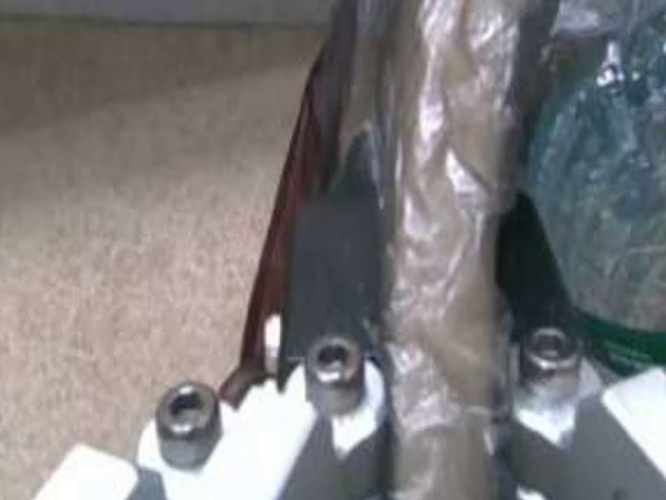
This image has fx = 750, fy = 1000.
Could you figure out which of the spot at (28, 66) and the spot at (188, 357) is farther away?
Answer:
The spot at (28, 66) is the more distant one.
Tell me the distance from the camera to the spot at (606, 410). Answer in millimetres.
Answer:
Maybe 90 mm.
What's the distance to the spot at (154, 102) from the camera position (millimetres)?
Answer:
Looks like 520 mm.
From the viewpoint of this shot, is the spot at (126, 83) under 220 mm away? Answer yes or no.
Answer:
No.
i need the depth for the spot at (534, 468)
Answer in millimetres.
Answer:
101 mm or so.
